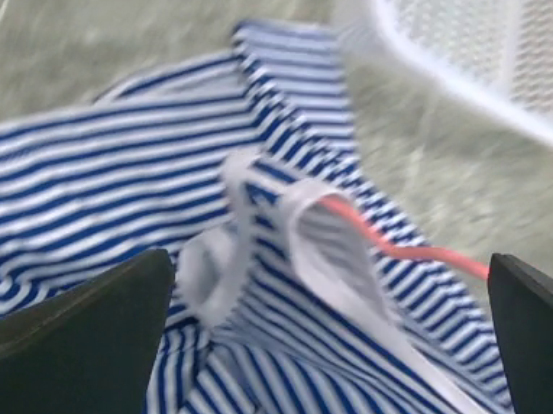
fingers to the striped cloth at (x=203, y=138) forward along the gripper's pointing direction = 16.1 cm.
L/R of the striped cloth w.r.t. gripper = Left.
